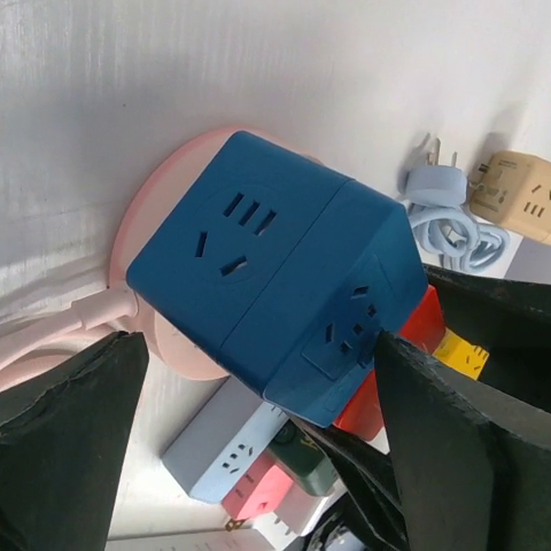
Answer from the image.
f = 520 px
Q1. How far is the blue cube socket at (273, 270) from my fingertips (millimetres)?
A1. 27

